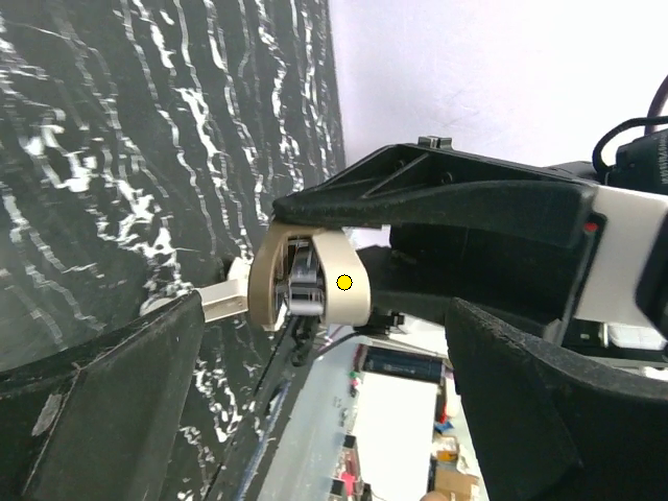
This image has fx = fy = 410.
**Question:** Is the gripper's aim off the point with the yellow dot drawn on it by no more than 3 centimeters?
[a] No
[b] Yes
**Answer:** b

